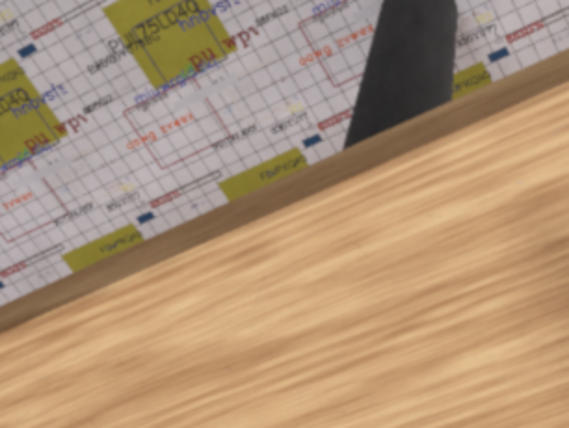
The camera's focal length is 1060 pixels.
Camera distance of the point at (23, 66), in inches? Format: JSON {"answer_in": 53.3}
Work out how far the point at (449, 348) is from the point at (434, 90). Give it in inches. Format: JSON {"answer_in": 24.3}
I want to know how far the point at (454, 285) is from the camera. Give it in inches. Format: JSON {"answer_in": 13.4}
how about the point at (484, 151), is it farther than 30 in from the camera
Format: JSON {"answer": false}
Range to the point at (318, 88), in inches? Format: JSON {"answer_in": 51.2}
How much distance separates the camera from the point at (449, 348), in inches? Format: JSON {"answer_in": 13.9}
